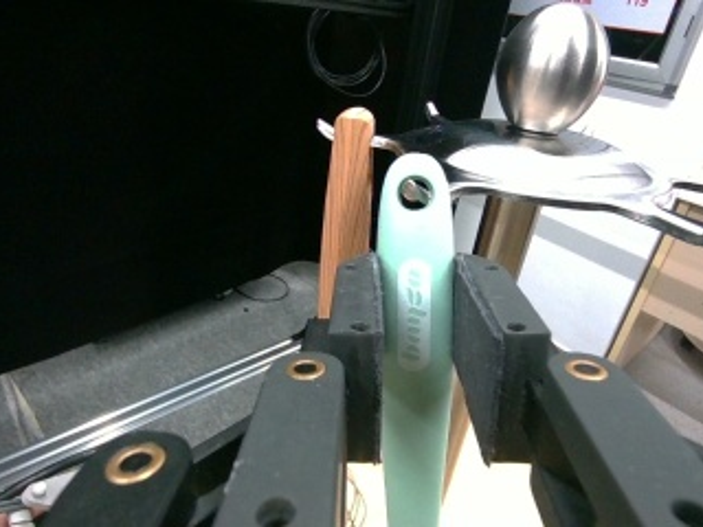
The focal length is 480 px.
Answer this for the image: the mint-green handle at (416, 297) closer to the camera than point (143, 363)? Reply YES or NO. YES
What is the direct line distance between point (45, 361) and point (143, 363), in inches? 10 inches
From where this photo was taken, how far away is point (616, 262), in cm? 136 centimeters
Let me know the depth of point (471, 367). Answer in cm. 9 centimeters
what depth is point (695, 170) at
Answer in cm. 120 centimeters
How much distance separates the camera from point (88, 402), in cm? 131 centimeters
